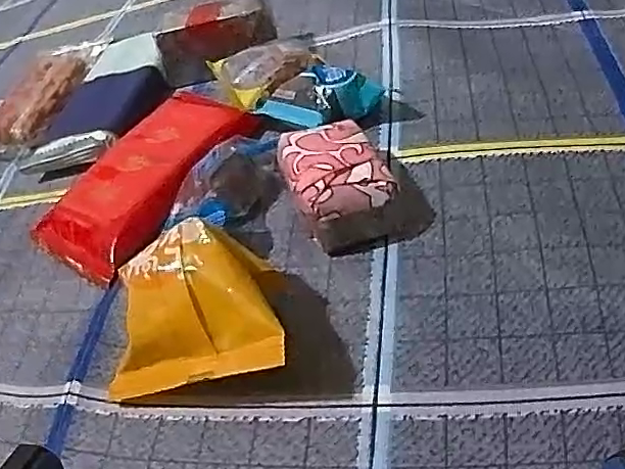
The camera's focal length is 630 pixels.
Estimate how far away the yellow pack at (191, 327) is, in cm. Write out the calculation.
Real size ≈ 4.7 cm
Opposite edges: (170, 228), (204, 382)
Size in pixels = √((204 - 170)² + (382 - 228)²) = 158 px
Distance from the camera = focal length · real size / size in pixels = 630 · 4.7 / 158 = 18.7 cm
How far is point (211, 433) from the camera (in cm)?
18.2
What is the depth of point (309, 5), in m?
0.363
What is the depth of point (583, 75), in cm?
26.0
